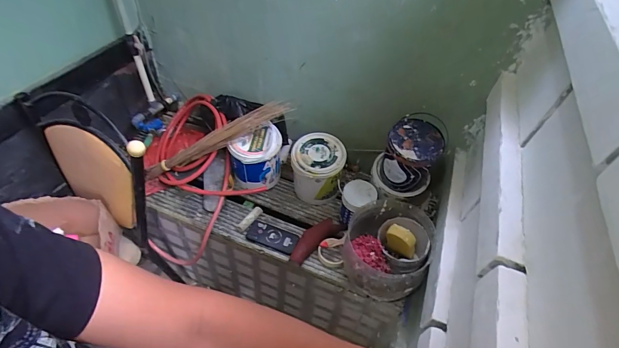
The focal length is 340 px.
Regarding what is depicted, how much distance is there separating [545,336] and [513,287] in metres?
0.074

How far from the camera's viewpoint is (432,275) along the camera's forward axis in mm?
835

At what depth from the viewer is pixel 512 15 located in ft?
2.550

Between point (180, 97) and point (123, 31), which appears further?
point (180, 97)

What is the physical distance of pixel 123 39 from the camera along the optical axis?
1.079m

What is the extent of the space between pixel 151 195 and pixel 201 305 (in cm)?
91.3

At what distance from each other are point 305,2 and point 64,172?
0.852m

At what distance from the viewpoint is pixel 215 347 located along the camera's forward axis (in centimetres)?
35.9

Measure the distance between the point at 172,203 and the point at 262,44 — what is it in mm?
620

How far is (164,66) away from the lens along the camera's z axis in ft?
4.275

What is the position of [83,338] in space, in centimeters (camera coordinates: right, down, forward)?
(-19.9, 14.5, 30.0)

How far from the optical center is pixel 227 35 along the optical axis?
1.153 m

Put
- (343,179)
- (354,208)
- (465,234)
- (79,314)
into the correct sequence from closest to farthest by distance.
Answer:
(79,314)
(465,234)
(354,208)
(343,179)

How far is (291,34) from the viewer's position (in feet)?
3.504

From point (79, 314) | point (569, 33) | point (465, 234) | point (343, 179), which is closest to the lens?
point (79, 314)

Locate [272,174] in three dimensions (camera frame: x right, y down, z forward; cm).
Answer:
(-13.0, 0.3, 119.9)

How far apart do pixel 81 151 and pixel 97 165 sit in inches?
2.22

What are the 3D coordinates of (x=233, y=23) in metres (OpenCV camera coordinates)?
(-0.247, -0.489, 1.099)

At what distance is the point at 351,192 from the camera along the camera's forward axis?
108.9 centimetres

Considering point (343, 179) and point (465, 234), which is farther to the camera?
point (343, 179)

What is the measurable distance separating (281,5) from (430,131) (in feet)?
1.814

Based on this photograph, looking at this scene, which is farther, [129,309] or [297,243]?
[297,243]

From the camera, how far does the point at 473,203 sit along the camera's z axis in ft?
2.882
